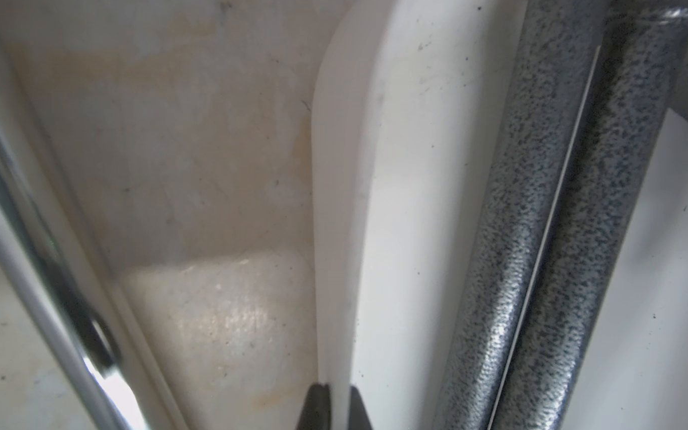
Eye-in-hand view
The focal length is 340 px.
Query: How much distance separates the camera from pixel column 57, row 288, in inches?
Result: Approx. 3.3 in.
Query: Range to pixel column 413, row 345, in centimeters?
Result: Approx. 15.8 cm.
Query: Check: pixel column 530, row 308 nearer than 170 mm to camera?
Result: Yes.
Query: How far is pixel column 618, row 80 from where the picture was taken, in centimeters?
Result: Approx. 9.7 cm.
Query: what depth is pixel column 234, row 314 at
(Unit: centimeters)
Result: Approx. 12.9 cm.
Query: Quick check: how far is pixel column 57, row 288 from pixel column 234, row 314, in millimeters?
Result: Approx. 59 mm.
